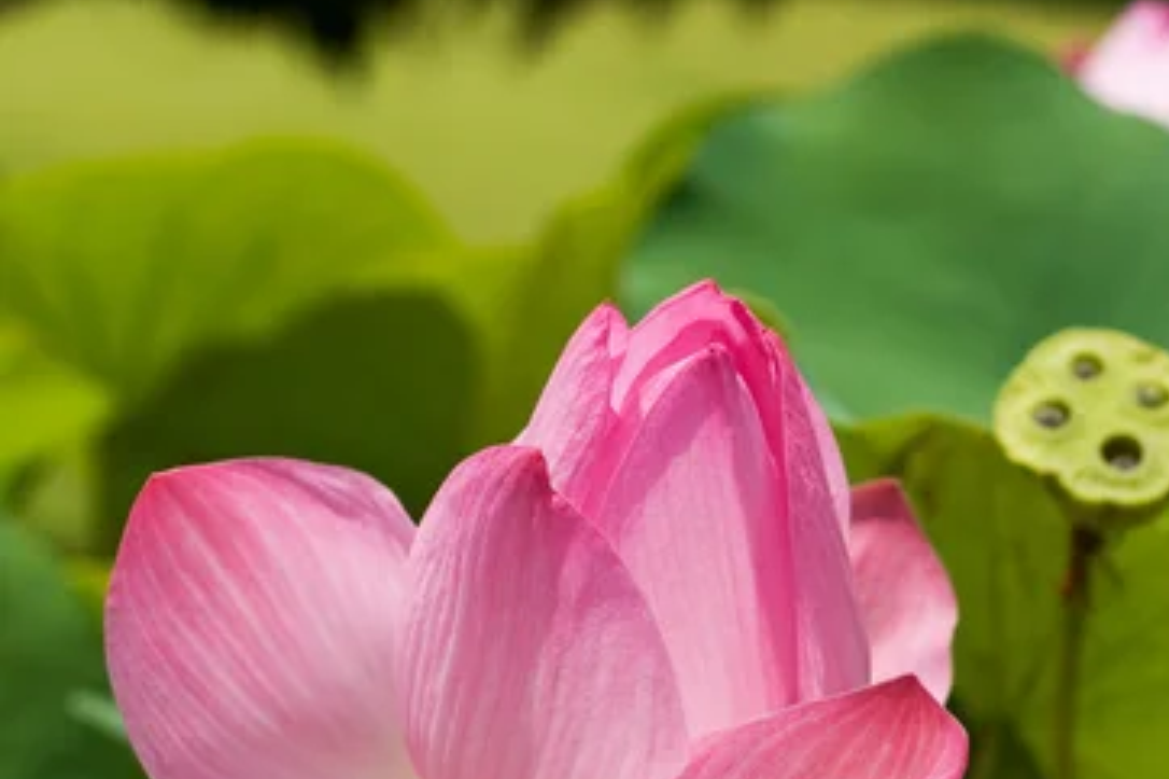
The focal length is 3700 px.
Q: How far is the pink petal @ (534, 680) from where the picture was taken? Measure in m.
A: Roughly 0.711 m
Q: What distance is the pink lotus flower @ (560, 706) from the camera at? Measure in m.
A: Roughly 0.709 m
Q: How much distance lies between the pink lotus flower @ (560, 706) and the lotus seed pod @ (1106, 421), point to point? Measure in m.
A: Roughly 0.200 m
